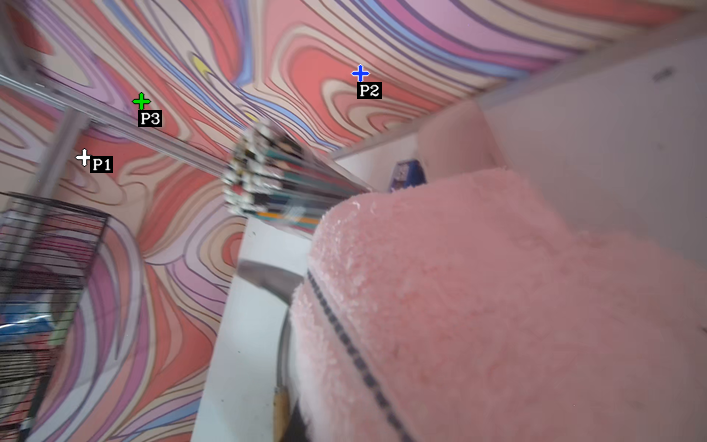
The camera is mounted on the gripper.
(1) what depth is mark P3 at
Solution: 49.2 cm
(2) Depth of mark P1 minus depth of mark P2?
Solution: 19.4 cm
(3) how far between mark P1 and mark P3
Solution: 17.2 cm
